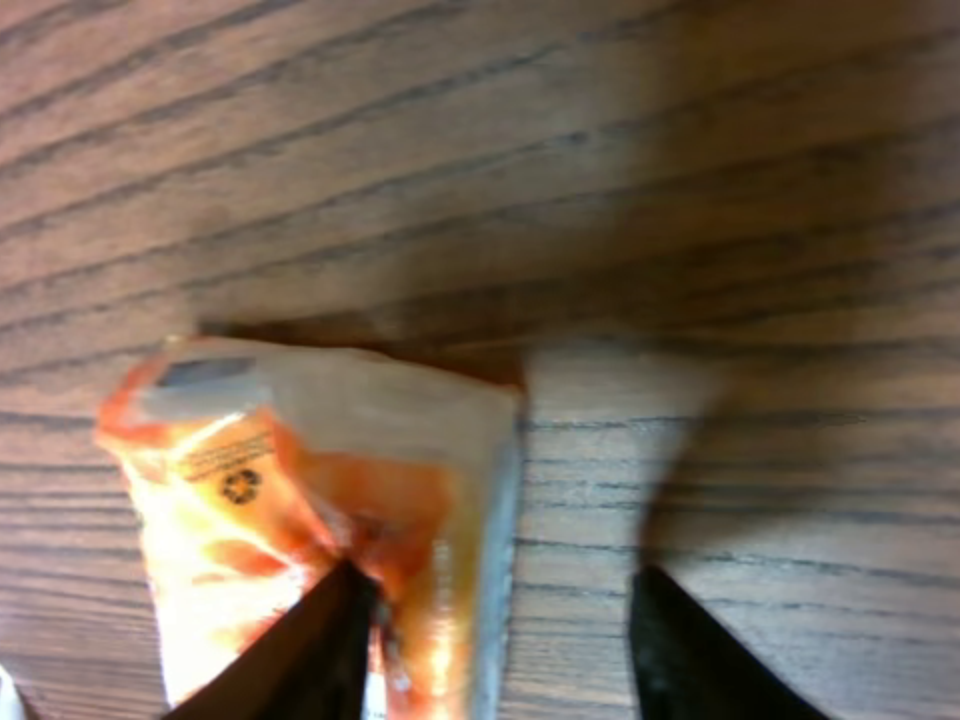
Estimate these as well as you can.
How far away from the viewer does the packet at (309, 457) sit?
0.08 m.
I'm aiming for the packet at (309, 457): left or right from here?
Left.
